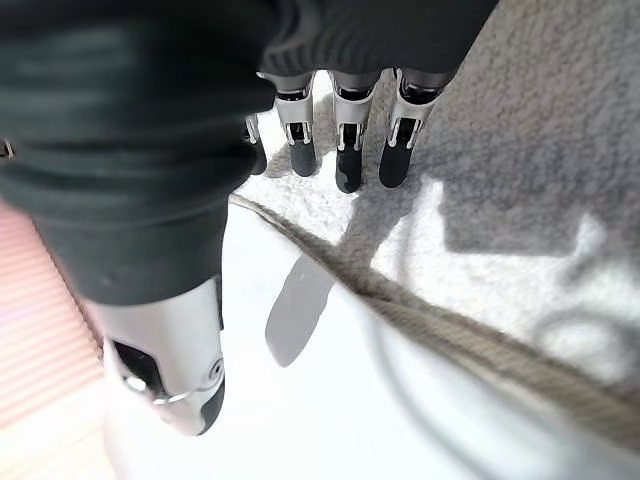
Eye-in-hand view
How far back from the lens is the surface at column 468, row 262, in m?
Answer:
about 0.142 m
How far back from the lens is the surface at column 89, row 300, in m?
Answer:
about 0.063 m
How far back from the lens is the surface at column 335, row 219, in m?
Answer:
about 0.191 m
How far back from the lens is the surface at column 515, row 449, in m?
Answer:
about 0.106 m
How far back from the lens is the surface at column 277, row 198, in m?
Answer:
about 0.219 m
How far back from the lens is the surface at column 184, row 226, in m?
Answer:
about 0.058 m
